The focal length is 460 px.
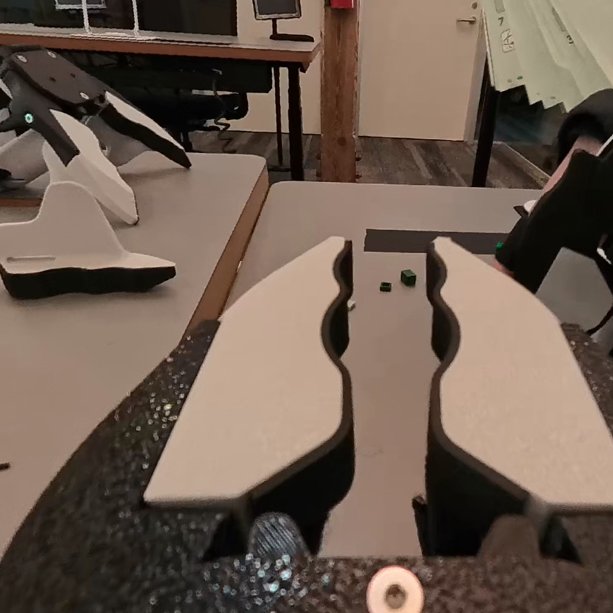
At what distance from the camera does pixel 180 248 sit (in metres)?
0.329

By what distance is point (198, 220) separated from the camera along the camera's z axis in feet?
1.214

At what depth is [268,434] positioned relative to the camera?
0.247 ft

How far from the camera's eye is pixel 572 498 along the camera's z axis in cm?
6.0

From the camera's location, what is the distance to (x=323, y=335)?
0.304 feet

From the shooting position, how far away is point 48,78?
367 mm

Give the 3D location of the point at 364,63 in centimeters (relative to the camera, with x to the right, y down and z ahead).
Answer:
(45.9, -187.9, 340.6)

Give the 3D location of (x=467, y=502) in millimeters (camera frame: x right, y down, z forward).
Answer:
(26, 30, 71)

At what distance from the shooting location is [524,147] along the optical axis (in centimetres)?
345.4

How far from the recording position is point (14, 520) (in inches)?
6.58

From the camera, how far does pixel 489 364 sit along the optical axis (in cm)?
8.1

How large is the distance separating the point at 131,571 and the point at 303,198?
18.13 inches

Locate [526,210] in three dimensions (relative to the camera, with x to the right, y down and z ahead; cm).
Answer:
(23.9, -10.6, 46.3)
